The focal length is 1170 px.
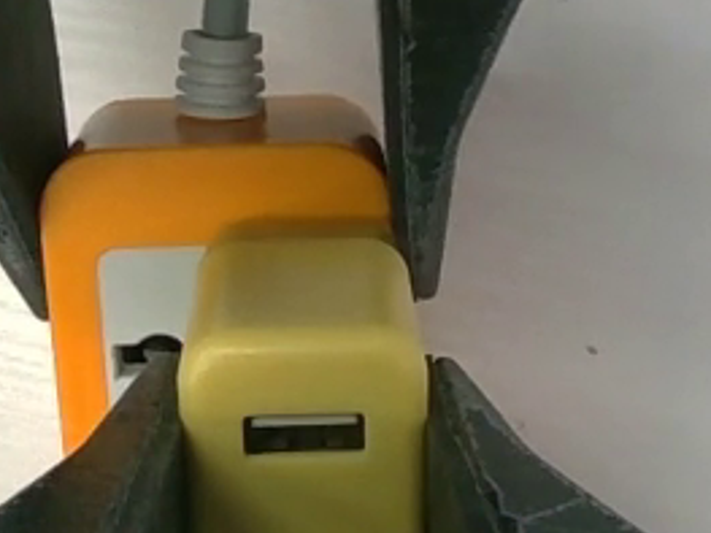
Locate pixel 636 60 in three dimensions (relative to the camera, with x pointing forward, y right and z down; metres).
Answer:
(0.227, 0.054, -0.040)

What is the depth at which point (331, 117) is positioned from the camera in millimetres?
167

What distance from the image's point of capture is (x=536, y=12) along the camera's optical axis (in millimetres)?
226

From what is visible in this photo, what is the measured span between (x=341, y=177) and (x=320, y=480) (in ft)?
0.160

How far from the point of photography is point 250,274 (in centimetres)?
13.4

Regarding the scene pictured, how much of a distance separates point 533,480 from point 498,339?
0.437ft

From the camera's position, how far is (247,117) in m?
0.166

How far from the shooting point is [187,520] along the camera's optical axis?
0.119 metres

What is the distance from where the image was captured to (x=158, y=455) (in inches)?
4.25

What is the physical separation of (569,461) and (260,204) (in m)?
0.109

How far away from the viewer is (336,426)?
0.119 m

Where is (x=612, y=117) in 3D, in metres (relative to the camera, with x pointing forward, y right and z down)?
(0.228, 0.050, -0.029)

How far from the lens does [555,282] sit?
233mm

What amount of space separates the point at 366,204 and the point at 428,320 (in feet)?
0.265

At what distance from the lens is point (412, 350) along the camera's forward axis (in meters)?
0.118

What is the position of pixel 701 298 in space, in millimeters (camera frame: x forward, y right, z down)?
(232, 68, 6)
